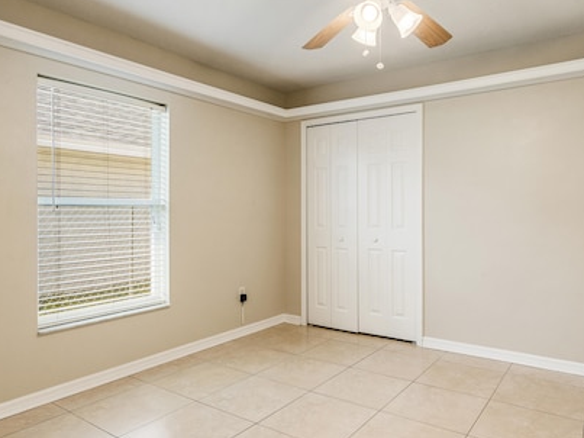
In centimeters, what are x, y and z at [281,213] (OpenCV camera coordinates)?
(-9, -6, 467)

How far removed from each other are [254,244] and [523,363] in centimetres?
263

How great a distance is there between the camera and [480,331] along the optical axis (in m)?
3.42

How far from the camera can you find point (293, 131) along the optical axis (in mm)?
4597

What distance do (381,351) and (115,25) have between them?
10.8 ft

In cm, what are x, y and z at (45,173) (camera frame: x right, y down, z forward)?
(-159, -30, 288)

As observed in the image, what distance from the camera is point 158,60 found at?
3491 millimetres

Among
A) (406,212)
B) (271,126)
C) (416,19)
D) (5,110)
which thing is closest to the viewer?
(416,19)

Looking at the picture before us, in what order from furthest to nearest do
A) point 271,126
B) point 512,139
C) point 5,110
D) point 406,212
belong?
point 271,126
point 406,212
point 512,139
point 5,110

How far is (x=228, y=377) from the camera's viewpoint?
316cm

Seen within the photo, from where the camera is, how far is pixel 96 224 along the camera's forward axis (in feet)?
10.4

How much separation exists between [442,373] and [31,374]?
277 centimetres

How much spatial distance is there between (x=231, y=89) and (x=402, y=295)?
8.41 ft

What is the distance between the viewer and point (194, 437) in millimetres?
2355

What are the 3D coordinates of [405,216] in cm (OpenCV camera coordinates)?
(105, -2, 380)

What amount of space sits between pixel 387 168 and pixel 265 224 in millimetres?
1401

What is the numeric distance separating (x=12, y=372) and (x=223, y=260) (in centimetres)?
175

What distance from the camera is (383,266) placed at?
3.97 meters

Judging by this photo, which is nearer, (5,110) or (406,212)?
(5,110)

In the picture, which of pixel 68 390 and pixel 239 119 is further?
pixel 239 119

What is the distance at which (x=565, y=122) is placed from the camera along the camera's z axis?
117 inches

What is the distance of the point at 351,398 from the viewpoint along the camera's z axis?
2.76 metres

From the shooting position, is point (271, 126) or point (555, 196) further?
point (271, 126)
